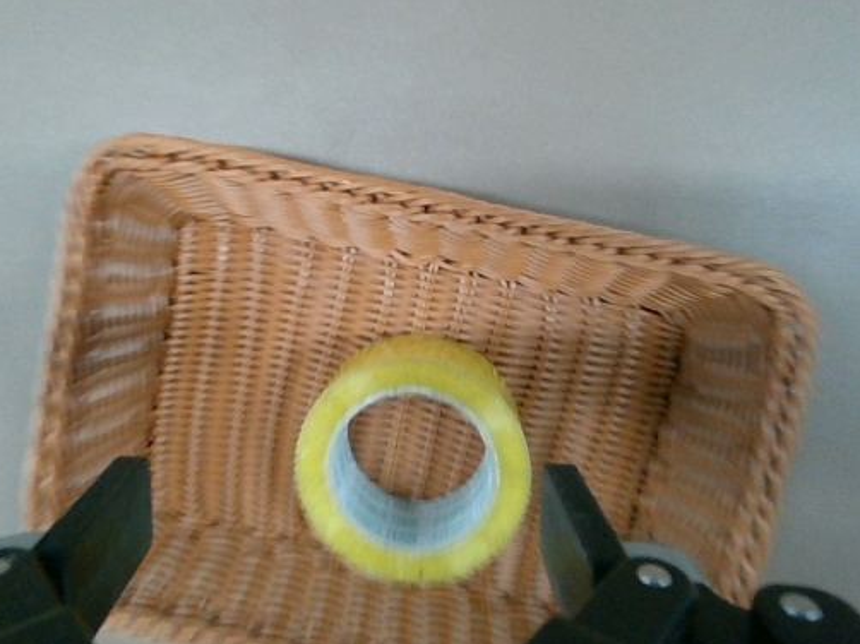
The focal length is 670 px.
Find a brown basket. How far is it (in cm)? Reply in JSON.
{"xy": [230, 274], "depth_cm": 36.3}
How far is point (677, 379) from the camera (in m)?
0.349
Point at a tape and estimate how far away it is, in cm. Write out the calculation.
Pixel: (389, 536)
Edges: (412, 334), (412, 583)
Span in pixels = 583 - 334 = 249 px
Actual span ≈ 12.0 cm
Distance = focal length * actual span / span in pixels = 670 * 12.0 / 249 = 32.3 cm
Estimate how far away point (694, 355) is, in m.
0.338
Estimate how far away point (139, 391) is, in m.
0.364
